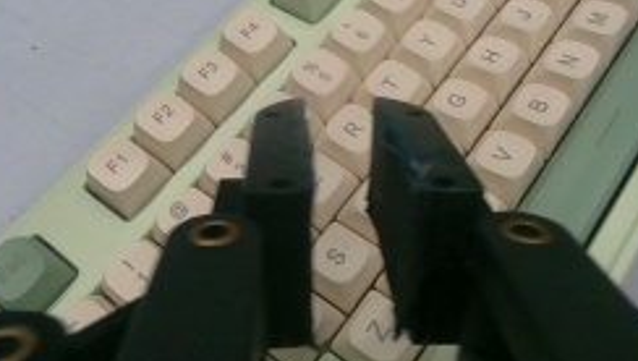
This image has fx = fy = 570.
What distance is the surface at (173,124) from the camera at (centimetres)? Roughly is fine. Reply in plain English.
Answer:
In this image, the depth of the surface at (173,124) is roughly 16 cm.
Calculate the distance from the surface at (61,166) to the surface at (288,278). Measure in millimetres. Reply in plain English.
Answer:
The surface at (288,278) lies at a distance from the surface at (61,166) of about 155 mm.
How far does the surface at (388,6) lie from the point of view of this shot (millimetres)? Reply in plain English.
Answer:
The surface at (388,6) is at a depth of 176 mm.
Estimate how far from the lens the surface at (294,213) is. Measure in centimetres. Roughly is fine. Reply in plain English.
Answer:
The surface at (294,213) has a depth from the camera of 8 cm.
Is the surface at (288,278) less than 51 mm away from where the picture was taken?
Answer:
No
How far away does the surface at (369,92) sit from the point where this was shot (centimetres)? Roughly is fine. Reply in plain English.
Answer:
The surface at (369,92) has a depth from the camera of 16 cm.
